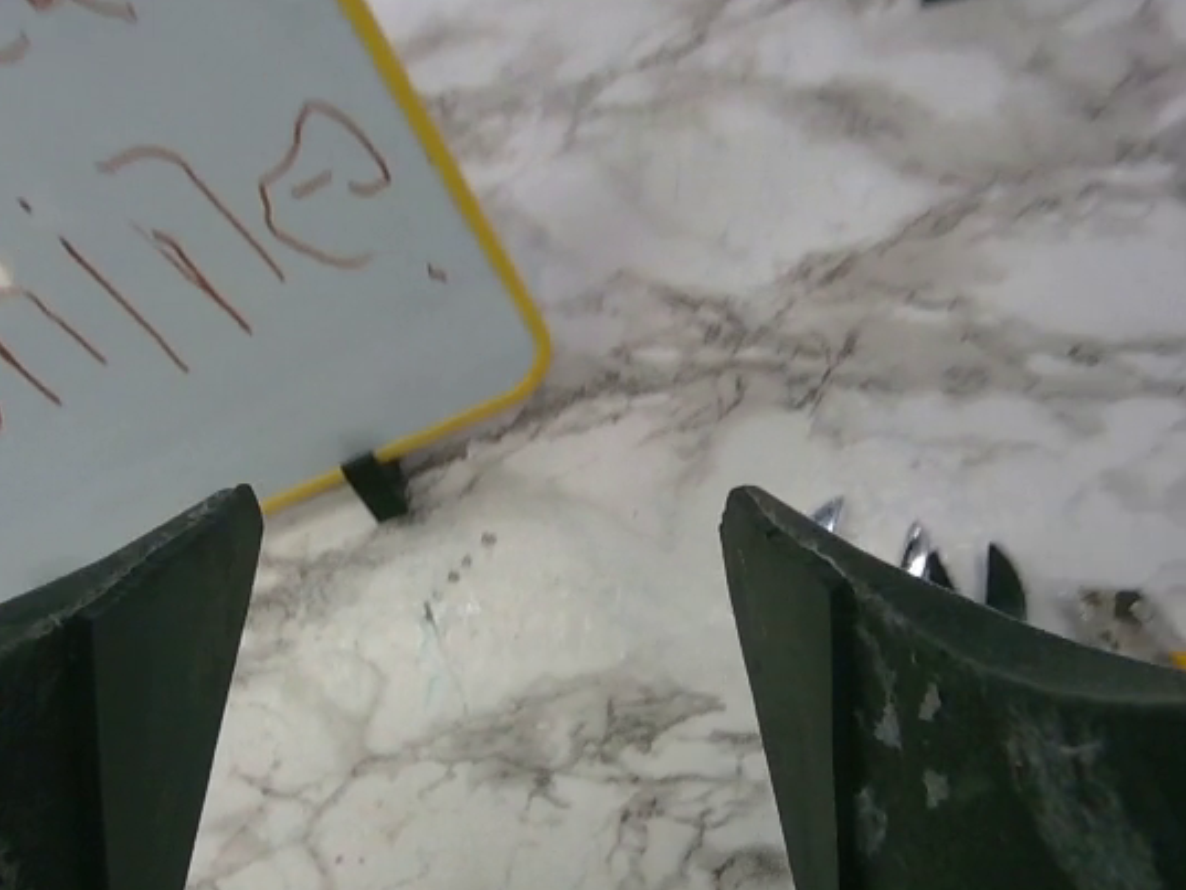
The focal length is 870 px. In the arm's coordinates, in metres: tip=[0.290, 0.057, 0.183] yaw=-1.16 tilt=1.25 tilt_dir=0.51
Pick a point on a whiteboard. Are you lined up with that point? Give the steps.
Whiteboard: at (153, 248)
Spot straight below the gripper: (653, 618)
Offset right in the image ≈ -0.120 m
Offset up in the image ≈ 0.097 m
Image right, in the arm's axes = (cos(yaw), sin(yaw)) = (cos(-1.16), sin(-1.16)) = (0.399, -0.917)
Image up, in the arm's axes = (-sin(yaw), cos(yaw)) = (0.917, 0.399)
Move = offset right * image right + offset up * image up = -0.120 * (0.399, -0.917) + 0.097 * (0.917, 0.399) = (0.041, 0.149) m
Goal = tip + move = (0.290, 0.057) + (0.041, 0.149) = (0.331, 0.206) m
Distance to move = sqrt(0.041^2 + 0.149^2) = 0.155 m
Lined up (within 0.02 m)? 0.155 >= 0.02, so no
